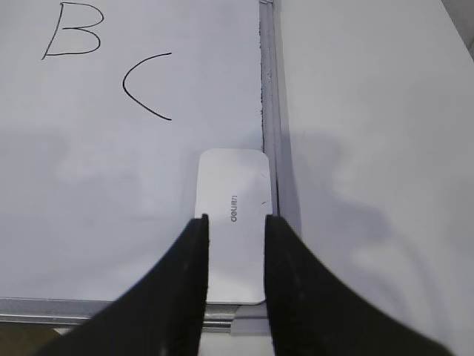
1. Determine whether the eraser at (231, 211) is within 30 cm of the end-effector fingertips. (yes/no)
Yes
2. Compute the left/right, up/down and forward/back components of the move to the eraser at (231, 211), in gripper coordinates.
Left: 0.1 cm, down: 7.8 cm and forward: 14.4 cm
